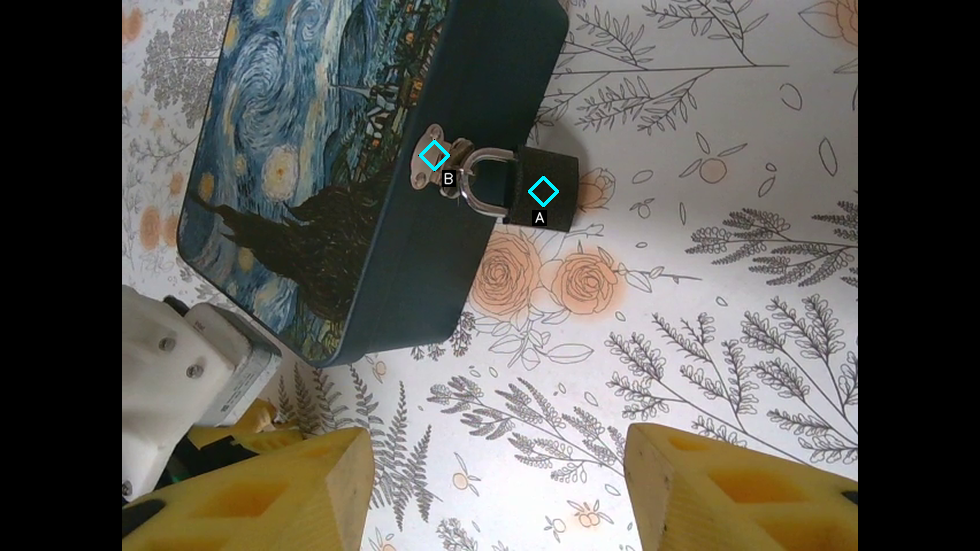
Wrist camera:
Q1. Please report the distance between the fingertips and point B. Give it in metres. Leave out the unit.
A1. 0.102

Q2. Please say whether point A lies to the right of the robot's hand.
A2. yes

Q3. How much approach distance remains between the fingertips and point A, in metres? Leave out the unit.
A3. 0.106

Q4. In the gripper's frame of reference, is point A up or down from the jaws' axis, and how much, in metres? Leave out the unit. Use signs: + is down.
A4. -0.026

